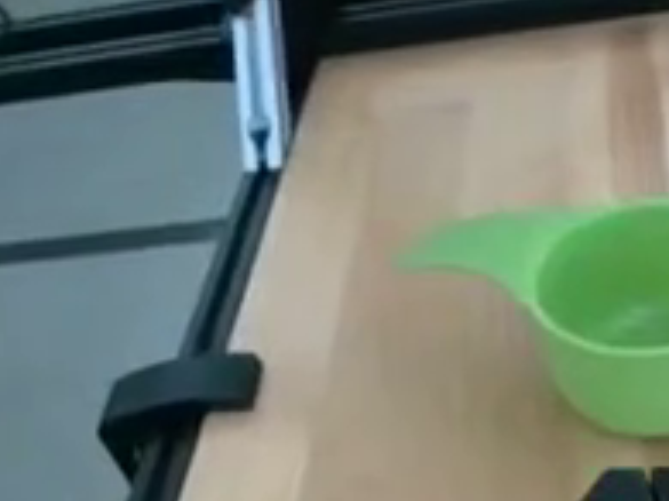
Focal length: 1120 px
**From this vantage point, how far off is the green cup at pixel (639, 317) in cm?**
Around 37.2cm

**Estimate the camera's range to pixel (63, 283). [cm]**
Around 193.9cm

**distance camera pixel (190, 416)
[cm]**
Around 41.7cm

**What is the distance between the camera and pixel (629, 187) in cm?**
Around 45.7cm

